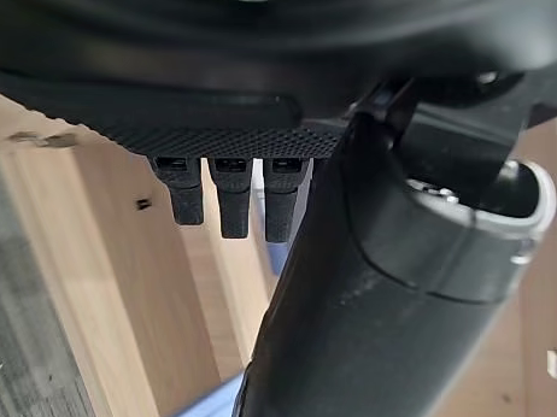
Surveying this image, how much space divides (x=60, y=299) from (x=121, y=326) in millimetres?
129

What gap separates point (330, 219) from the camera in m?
0.06

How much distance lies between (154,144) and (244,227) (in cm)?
10.6

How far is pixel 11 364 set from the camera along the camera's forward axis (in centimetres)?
62.5

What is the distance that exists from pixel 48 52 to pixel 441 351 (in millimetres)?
71

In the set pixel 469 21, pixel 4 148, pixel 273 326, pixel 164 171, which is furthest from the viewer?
pixel 4 148

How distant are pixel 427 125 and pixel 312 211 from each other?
0.02 metres

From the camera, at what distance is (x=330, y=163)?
0.06 metres

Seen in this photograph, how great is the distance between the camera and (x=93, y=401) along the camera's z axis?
737mm

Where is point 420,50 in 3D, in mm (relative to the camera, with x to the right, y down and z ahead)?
(18, -20, 47)

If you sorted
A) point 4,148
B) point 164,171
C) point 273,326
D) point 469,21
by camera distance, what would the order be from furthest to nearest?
point 4,148 → point 164,171 → point 273,326 → point 469,21

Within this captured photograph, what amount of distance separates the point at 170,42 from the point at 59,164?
742 millimetres

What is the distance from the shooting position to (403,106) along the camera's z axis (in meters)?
0.05

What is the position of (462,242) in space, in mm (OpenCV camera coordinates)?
(24, 5, 50)

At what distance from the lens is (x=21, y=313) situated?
25.64 inches

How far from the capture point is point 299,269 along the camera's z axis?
2.50 inches

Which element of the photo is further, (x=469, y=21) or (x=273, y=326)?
(x=273, y=326)

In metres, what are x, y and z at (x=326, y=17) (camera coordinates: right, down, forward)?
(0.005, -0.022, 0.044)

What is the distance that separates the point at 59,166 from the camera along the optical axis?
67.2 centimetres

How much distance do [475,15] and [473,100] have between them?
0.45 inches

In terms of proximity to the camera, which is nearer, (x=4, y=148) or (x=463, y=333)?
(x=463, y=333)

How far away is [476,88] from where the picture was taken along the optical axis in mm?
51
